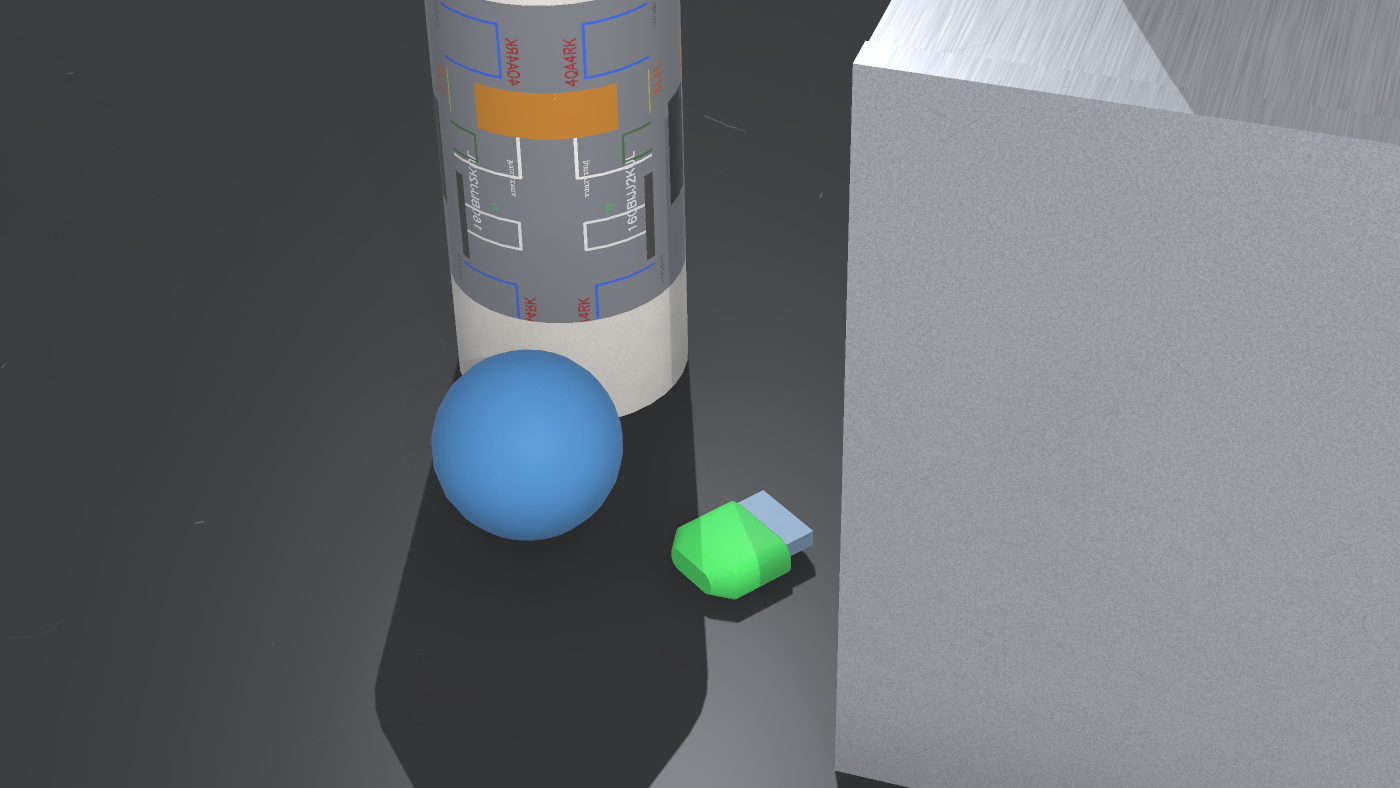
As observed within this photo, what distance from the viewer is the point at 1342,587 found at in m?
0.557

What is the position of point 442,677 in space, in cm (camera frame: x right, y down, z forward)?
(-7.3, 8.0, 67.9)

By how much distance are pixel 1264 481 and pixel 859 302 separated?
0.329ft

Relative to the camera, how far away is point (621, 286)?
742 mm

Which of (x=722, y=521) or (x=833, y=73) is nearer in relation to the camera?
(x=722, y=521)

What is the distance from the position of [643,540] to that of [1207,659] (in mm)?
200

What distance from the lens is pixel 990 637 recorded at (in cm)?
60.1

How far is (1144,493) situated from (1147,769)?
0.293 ft

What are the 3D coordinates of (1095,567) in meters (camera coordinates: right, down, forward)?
(0.095, 0.042, 0.577)

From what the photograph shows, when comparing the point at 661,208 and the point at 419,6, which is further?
the point at 419,6

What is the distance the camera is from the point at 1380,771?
586mm

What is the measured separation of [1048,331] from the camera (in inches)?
21.29

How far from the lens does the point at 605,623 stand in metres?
0.695

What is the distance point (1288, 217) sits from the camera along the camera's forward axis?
504 millimetres

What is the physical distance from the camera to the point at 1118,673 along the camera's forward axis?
595 mm

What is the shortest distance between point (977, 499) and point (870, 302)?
0.193ft

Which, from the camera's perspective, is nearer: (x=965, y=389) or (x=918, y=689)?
(x=965, y=389)
